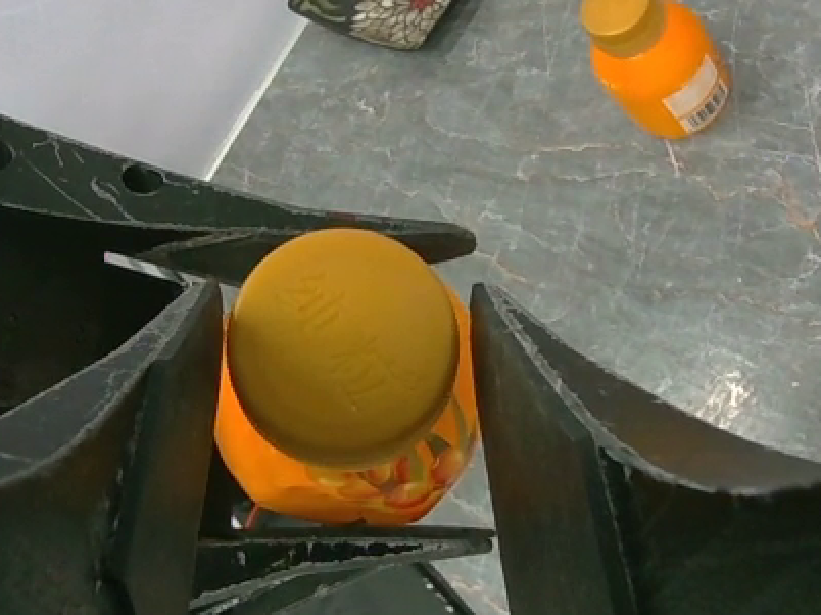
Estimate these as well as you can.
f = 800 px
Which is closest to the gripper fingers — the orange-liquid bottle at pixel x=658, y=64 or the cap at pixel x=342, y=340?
cap
